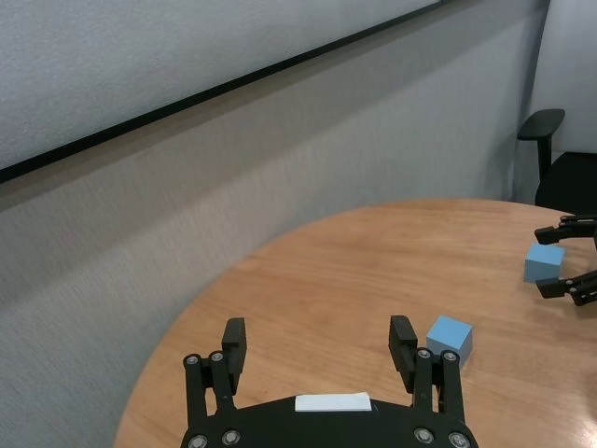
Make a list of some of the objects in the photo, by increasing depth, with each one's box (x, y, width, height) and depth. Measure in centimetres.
1. blue cube: [426, 315, 47, 53], 32.4 cm
2. blue cube: [524, 244, 41, 39], 36.5 cm
3. black office chair: [518, 109, 79, 106], 107.5 cm

